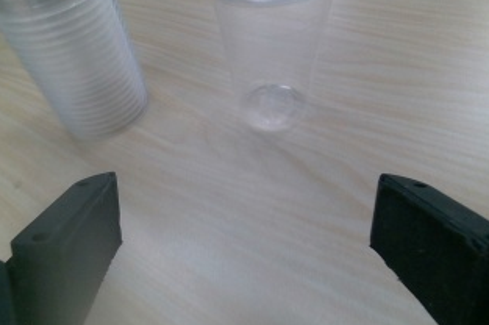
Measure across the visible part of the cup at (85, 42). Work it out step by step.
Actual span ≈ 6.4 cm
Endpoints: (24, 66), (123, 28)
Span in pixels = √((123 − 24)² + (66 − 28)²) = 106 px
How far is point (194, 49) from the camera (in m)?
0.30
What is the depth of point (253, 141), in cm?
22.2
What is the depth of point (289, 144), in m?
0.22
